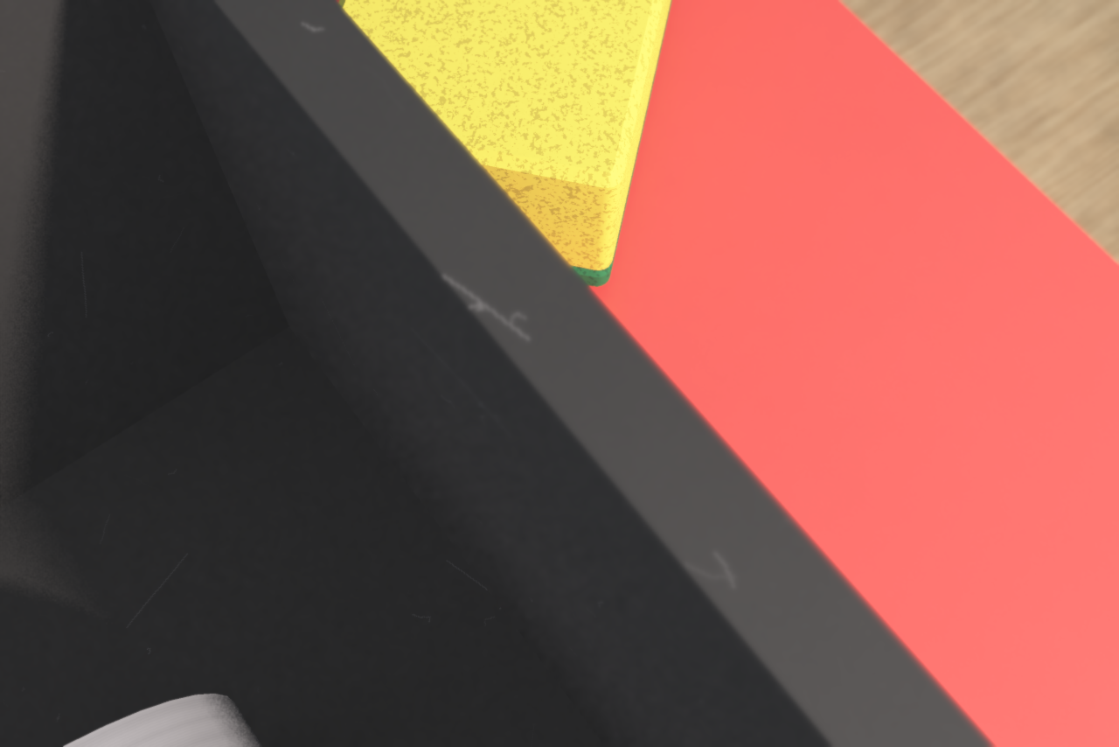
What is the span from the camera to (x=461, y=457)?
0.149 m

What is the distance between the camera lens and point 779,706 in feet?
0.300

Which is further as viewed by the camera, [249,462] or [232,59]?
[249,462]

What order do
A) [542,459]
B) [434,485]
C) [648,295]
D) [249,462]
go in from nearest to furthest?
[542,459]
[434,485]
[249,462]
[648,295]

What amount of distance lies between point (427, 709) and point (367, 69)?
0.125 m

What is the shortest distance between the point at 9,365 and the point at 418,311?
98mm

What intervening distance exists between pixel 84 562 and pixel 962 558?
0.165 m

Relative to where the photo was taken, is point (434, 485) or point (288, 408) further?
point (288, 408)

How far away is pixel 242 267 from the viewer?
8.02 inches

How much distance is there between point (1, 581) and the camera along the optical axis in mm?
207

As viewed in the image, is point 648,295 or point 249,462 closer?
point 249,462

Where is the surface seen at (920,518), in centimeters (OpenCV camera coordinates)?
(7.0, 2.8, 21.9)

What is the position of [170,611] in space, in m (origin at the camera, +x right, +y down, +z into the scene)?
(-0.071, 0.043, 0.205)

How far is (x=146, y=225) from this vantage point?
7.02 inches

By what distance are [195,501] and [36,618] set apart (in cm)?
3.4

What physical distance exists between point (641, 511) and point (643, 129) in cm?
17.7

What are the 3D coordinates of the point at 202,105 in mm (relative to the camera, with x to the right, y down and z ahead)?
(-50, -38, 159)

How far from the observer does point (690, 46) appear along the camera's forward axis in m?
0.266

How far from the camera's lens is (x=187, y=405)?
8.75 inches

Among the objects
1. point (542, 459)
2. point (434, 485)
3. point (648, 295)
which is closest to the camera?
point (542, 459)

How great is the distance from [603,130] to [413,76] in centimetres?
3.7

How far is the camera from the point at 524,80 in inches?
8.33

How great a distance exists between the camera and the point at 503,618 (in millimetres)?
206
